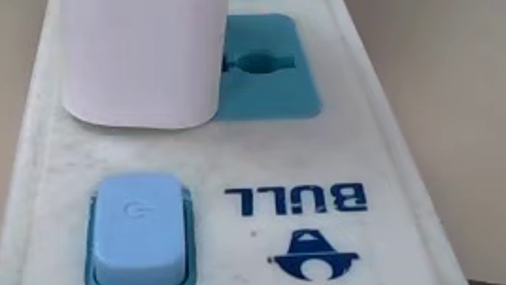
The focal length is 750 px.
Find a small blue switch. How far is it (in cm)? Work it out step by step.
Location: (138, 234)
Edges: (91, 234), (185, 234)
Size in pixels = 185 - 91 = 94 px
Physical size ≈ 1.1 cm
Depth = focal length · physical size / size in pixels = 750 · 1.1 / 94 = 8.8 cm
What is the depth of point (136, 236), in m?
0.09
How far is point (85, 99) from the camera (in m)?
0.10
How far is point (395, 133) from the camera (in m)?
0.10
